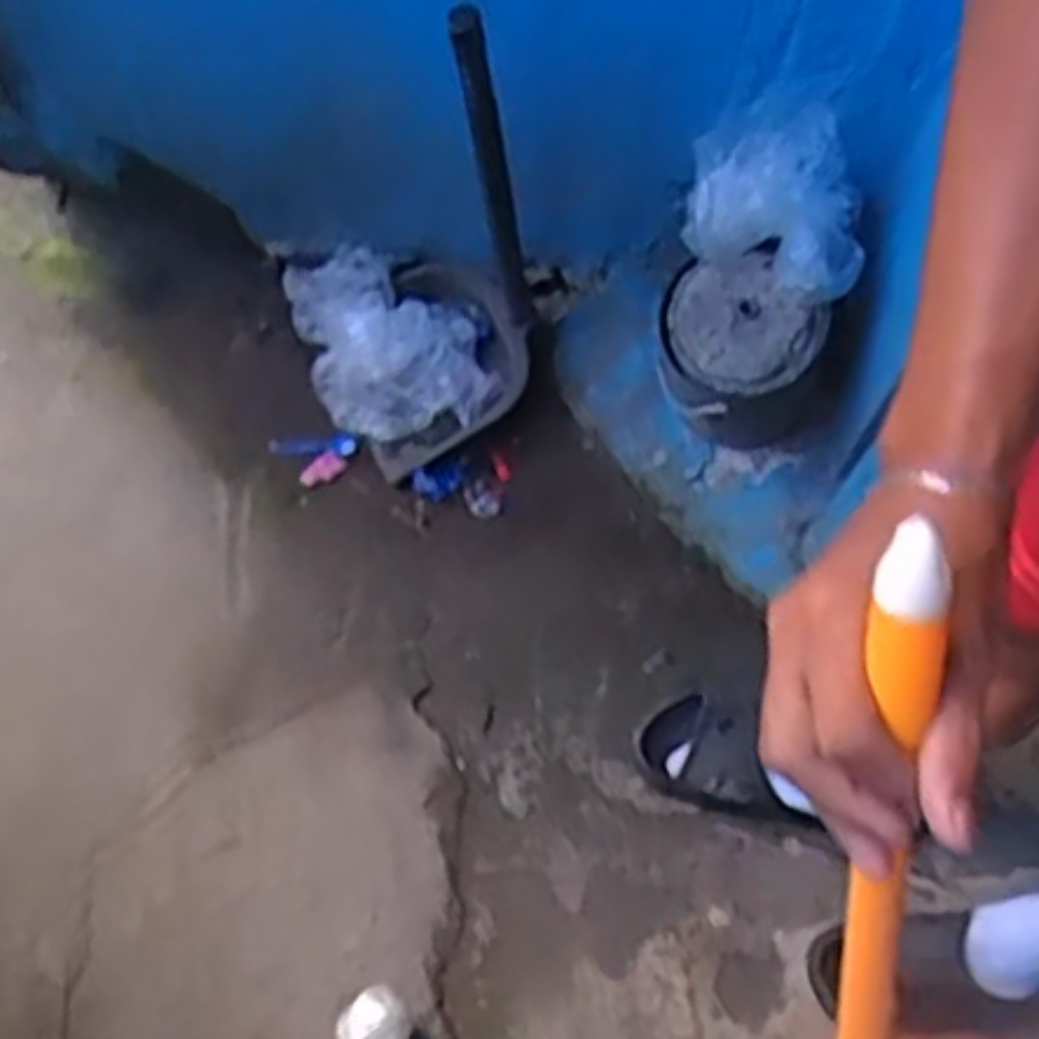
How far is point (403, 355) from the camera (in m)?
1.704
